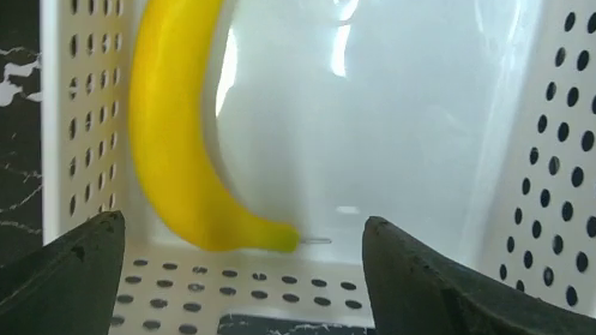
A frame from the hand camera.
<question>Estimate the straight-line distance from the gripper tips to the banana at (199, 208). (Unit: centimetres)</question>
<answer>My estimate: 8.8 cm.</answer>
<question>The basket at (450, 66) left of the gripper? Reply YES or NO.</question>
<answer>NO</answer>
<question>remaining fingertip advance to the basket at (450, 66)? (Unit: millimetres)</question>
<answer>111 mm forward.</answer>
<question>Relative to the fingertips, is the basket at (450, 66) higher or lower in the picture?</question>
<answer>In the picture, the basket at (450, 66) appears higher than the fingertips.</answer>
